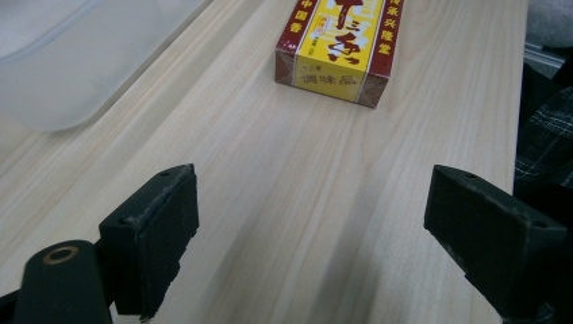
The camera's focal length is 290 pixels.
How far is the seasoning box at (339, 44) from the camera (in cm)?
15.0
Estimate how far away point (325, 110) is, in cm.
16.2
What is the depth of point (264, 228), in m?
0.131
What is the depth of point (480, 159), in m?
0.152
